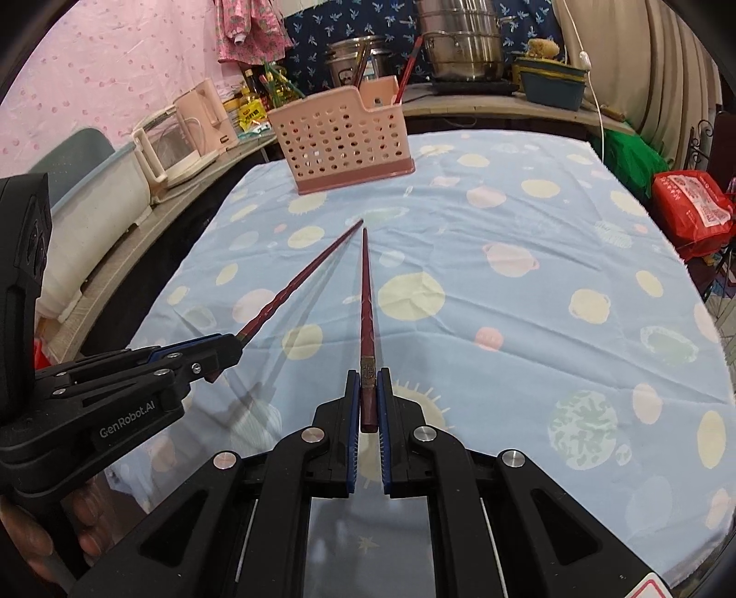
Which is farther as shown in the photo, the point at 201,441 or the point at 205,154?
the point at 205,154

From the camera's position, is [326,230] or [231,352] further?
[326,230]

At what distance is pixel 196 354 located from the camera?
0.12 meters

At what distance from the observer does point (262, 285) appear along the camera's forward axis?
0.28 meters

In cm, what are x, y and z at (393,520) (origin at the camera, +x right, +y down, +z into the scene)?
(1.2, 11.3, 12.2)

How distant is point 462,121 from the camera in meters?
0.64

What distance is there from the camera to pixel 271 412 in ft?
0.60

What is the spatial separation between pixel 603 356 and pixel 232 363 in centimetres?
24.0

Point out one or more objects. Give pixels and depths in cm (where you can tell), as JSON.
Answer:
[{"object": "red bag", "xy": [690, 207]}, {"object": "pink kettle", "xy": [203, 114], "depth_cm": 55.4}]

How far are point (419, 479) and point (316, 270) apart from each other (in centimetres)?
23.6

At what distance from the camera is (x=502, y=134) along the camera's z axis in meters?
0.43

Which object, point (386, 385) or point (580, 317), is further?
point (580, 317)

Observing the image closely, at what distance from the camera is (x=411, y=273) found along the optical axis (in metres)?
0.24

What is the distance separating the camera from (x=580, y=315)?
17.0 centimetres

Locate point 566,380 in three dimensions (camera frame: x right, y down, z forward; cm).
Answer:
(12.5, 4.5, 14.5)

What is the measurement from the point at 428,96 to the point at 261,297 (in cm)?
82.4

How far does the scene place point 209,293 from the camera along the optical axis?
299mm

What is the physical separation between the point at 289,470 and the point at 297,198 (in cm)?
41.4
